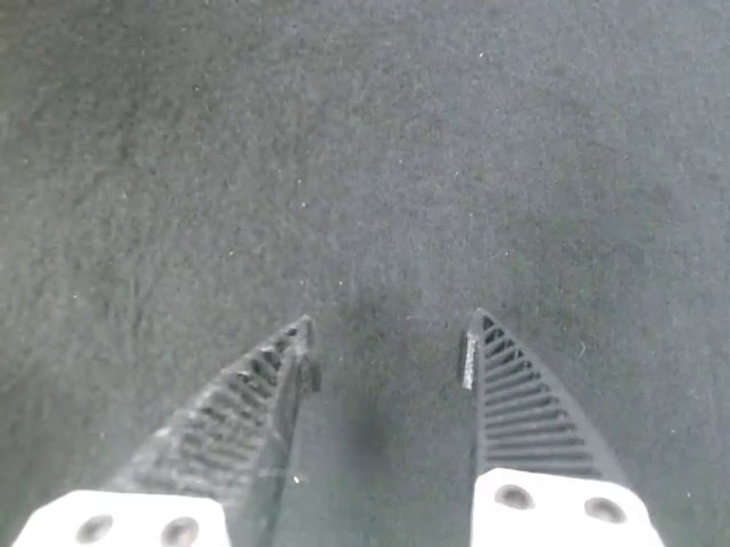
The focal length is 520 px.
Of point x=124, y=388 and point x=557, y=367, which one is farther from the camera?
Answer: point x=557, y=367
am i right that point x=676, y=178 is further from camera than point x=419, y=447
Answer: yes
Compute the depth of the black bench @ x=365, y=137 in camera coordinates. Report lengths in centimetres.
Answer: approx. 17.0 centimetres
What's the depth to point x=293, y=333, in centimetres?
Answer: approx. 12.4 centimetres
